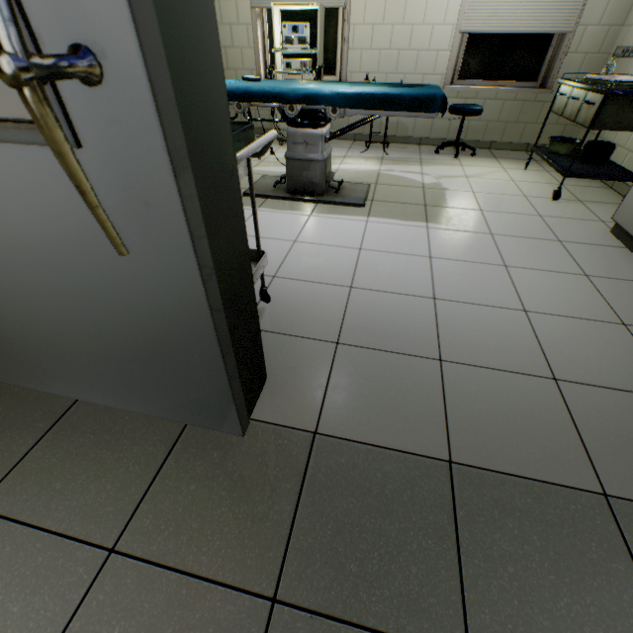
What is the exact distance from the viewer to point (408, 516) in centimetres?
101

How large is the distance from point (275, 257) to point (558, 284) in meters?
1.86

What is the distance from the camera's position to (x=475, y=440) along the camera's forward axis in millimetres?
1209

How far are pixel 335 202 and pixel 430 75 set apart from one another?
295 cm

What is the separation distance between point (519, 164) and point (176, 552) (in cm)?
513

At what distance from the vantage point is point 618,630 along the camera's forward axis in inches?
32.2

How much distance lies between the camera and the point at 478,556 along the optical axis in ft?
3.06

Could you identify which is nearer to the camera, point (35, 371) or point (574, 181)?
point (35, 371)

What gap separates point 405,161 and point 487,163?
1.06 metres

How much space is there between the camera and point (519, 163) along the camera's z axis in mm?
4129

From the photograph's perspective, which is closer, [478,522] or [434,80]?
[478,522]

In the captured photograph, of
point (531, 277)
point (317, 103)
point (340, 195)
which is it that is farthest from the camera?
point (340, 195)

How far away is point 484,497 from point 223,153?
130 centimetres

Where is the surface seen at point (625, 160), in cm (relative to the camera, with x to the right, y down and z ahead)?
(322, -162, 330)

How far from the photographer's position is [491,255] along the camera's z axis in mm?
2287

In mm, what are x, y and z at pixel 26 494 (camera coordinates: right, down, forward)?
(-961, 588, 1048)

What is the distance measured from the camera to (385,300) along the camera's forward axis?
6.14 ft

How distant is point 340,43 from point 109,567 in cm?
578

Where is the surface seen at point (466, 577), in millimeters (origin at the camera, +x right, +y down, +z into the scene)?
(424, 738, 896)

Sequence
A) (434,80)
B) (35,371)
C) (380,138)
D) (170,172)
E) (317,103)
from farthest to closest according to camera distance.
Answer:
(380,138)
(434,80)
(317,103)
(35,371)
(170,172)

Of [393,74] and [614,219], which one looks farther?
[393,74]

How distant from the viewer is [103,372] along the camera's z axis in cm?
112

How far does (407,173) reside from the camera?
3.75m
